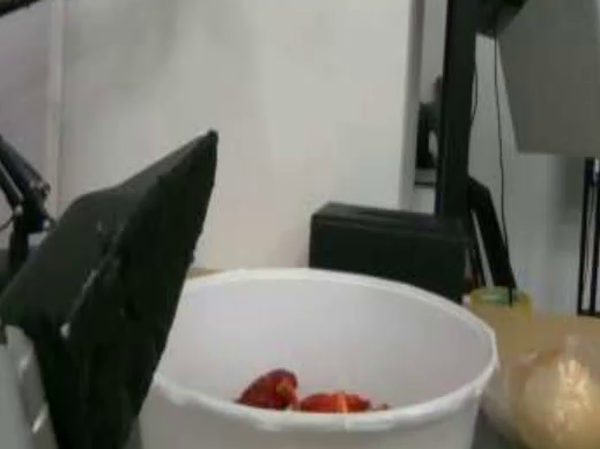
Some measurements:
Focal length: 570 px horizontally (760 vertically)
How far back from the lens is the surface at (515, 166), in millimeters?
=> ~2840 mm
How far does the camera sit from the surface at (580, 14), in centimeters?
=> ~160.8 cm
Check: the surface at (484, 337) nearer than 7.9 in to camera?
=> Nope
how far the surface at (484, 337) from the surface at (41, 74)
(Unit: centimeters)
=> ~78.3 cm
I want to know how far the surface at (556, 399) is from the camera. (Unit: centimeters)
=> ~41.9 cm
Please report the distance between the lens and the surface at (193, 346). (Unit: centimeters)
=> ~41.9 cm
